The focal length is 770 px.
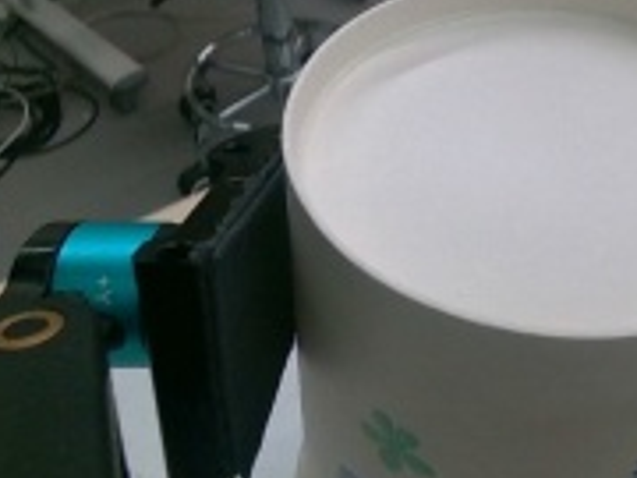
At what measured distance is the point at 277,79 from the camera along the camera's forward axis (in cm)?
129.8

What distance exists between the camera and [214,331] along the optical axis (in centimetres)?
8.0

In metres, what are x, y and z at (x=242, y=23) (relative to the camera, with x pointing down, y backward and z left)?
(-0.468, -1.677, 0.159)

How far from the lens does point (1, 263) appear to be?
126.4 centimetres

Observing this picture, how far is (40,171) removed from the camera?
140.8 centimetres

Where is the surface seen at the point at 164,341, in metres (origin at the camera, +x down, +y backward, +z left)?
(0.010, -0.082, 0.015)

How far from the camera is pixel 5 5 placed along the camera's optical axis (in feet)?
5.572

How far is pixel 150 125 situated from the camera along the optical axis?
146.2cm

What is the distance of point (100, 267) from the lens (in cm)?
8.5

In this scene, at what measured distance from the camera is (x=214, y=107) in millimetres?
1441
